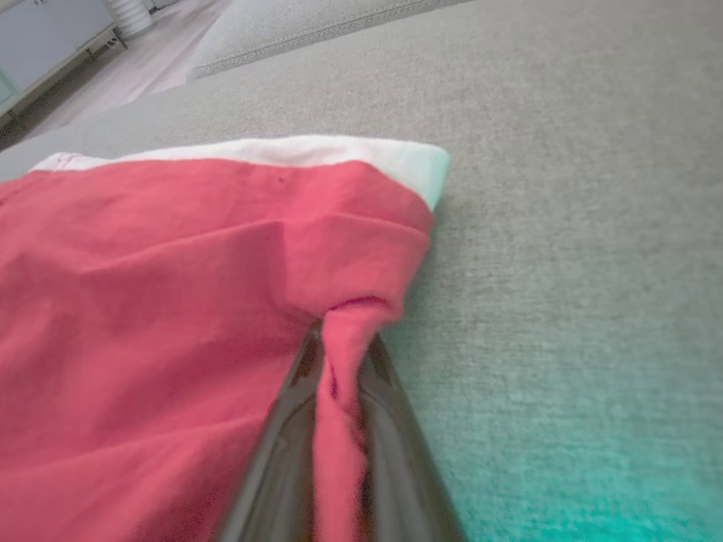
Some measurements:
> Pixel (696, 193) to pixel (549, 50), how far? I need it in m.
0.10
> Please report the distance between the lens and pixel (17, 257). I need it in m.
0.09
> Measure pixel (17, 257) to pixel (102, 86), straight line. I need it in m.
2.64
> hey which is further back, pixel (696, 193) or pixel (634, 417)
pixel (696, 193)
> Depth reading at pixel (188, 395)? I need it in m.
0.08
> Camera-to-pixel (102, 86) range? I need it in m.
2.07
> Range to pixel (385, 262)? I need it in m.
0.09
